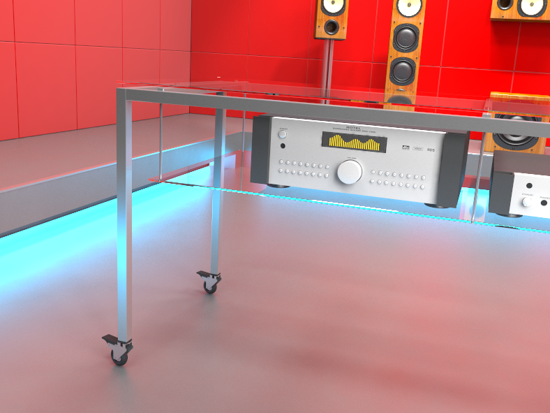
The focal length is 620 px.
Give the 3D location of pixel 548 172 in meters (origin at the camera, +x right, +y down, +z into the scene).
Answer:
(0.54, -0.07, 1.21)

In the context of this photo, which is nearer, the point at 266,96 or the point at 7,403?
the point at 7,403

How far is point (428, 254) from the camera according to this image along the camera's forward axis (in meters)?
2.56

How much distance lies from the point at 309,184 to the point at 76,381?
0.72 metres

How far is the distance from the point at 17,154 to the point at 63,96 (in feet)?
2.87

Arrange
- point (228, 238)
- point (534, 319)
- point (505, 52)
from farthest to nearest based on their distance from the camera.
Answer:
point (505, 52)
point (228, 238)
point (534, 319)

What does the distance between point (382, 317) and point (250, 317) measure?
0.41 meters

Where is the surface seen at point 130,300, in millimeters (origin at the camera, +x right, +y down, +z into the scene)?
(-344, 224, 1484)

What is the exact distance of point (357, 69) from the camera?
15.3 feet

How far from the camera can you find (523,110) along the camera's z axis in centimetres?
117

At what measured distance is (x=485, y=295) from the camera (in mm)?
2133

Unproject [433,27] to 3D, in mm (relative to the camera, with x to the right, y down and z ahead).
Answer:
(1136, -1278, 4414)

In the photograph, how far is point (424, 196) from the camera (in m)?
1.23

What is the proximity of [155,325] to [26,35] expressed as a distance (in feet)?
7.25

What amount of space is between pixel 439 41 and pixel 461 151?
3.52 metres

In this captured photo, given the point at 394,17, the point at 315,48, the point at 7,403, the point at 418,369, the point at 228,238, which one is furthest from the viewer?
the point at 315,48

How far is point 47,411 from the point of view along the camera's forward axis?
52.2 inches

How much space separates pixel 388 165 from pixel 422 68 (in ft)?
11.4

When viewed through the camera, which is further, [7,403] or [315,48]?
[315,48]

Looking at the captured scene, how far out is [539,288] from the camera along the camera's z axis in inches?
87.6

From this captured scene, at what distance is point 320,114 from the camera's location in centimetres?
122

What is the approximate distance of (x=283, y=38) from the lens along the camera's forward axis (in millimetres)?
4791

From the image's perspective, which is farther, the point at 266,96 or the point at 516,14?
the point at 266,96
